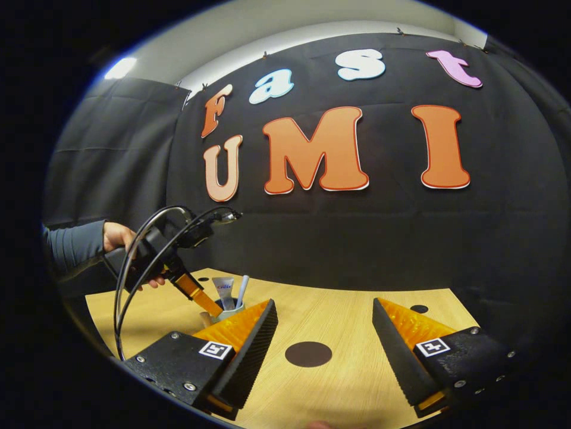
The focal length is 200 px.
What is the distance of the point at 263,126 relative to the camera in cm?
68.4

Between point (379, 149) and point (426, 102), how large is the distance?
0.263 m

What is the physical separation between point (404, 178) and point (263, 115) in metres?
0.597

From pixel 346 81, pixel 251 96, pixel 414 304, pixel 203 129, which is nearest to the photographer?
pixel 414 304

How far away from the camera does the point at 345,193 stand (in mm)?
548

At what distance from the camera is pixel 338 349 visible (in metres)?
0.278

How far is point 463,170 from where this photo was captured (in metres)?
0.345

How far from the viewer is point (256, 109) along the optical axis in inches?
27.50

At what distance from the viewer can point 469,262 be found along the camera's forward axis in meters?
0.354

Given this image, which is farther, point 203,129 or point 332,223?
point 203,129

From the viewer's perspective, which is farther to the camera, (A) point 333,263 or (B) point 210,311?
(A) point 333,263

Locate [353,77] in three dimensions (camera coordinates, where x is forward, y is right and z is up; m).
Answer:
(0.477, 0.205, 0.559)

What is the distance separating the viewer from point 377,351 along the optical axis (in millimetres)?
243

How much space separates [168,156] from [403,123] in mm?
1297

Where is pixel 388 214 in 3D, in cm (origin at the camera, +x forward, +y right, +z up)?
(48.8, 29.1, 0.2)

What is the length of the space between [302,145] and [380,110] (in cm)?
28.9

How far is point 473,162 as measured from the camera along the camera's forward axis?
0.322 meters

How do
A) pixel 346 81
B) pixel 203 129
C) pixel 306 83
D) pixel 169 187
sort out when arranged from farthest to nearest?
pixel 169 187
pixel 203 129
pixel 306 83
pixel 346 81

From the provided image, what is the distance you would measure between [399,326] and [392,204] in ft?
1.551

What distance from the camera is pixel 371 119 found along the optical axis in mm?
471

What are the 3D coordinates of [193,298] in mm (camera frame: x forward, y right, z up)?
(313, -194, -183)

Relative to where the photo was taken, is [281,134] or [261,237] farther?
[261,237]

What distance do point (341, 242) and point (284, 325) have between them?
333 millimetres
